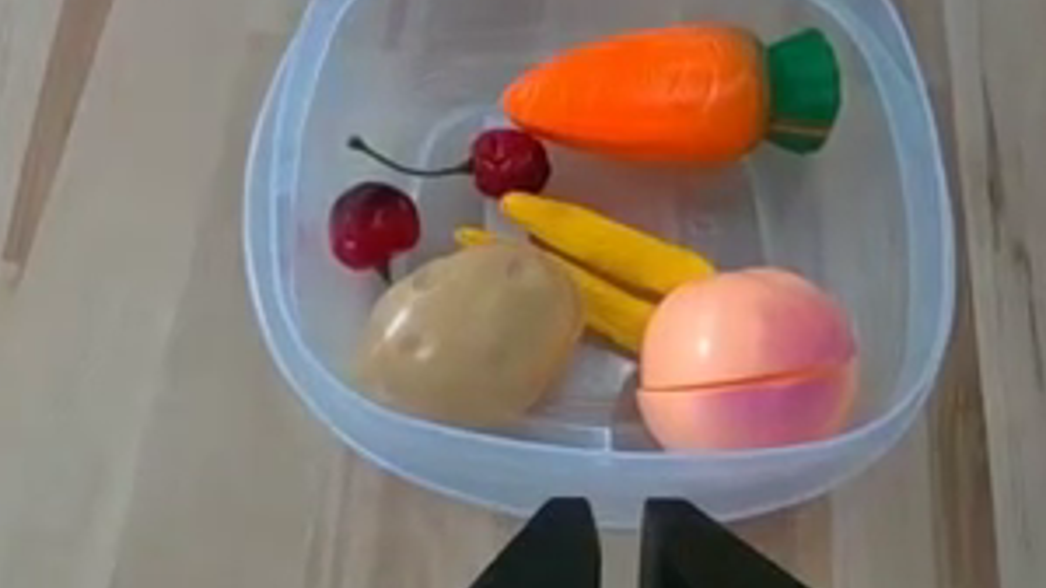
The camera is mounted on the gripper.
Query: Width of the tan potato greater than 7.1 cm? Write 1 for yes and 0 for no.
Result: 0
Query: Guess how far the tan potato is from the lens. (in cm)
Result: It's about 27.3 cm away.
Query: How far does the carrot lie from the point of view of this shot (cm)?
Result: It's roughly 30.5 cm from the lens.
